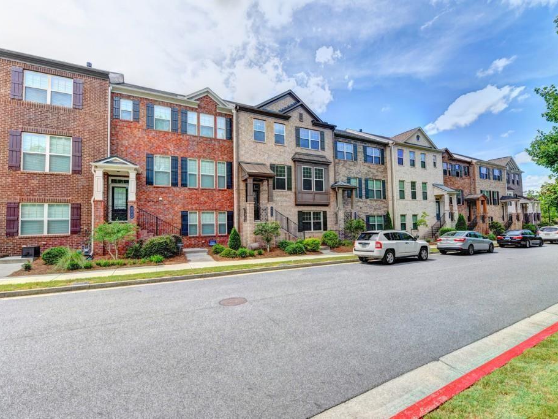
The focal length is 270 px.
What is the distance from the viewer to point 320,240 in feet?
65.2

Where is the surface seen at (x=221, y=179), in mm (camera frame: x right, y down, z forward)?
(-4029, -2136, 19684)

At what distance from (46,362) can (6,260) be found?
510 inches

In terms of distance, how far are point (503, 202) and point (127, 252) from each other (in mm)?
46418

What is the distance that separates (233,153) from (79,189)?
9.30 meters

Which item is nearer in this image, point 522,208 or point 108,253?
point 108,253

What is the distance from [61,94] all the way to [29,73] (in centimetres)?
162

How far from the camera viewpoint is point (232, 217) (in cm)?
1963

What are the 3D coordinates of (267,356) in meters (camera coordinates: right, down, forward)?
(-0.17, 2.24, 4.21)

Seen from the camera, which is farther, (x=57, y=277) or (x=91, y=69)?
(x=91, y=69)

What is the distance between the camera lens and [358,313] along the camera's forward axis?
6.07 m

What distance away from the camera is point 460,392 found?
3080 millimetres

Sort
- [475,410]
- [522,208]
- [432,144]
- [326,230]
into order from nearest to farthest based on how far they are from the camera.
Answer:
[475,410]
[326,230]
[432,144]
[522,208]

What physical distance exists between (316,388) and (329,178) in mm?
20582

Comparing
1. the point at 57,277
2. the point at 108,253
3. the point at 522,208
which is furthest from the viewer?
the point at 522,208

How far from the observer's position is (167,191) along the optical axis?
18.1 metres

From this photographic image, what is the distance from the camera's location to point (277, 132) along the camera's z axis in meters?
21.4

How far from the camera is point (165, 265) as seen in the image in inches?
507

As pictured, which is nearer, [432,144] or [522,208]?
[432,144]

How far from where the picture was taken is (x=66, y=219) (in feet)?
51.5

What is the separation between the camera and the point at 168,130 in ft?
60.5

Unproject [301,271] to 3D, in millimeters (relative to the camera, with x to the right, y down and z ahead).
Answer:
(1004, 2648, 11691)

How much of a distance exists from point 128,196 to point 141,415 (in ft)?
53.1
